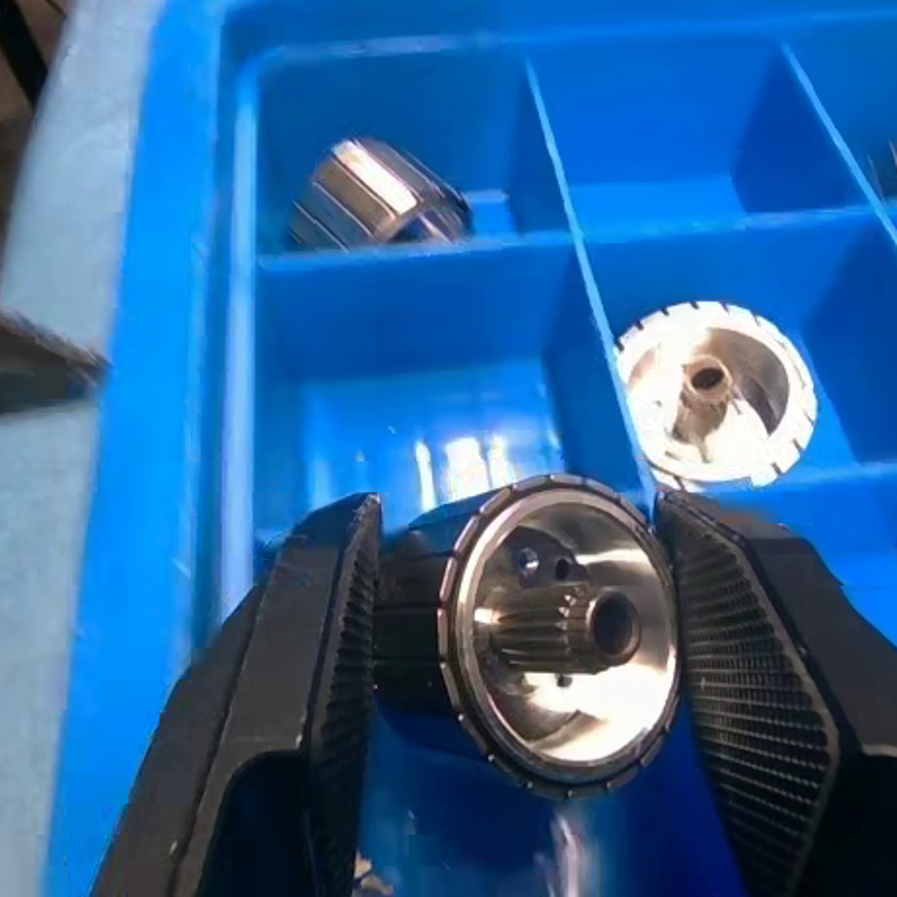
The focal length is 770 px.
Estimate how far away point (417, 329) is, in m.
0.151
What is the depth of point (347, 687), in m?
0.069
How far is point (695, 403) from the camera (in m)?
0.140
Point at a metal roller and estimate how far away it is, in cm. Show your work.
Location: (528, 604)
Opposite edges: (526, 481), (526, 787)
Size in the image = 787 - 481 = 306 px
Physical size: about 3.4 cm
Distance = focal length * physical size / size in the image = 770 * 3.4 / 306 = 8.6 cm
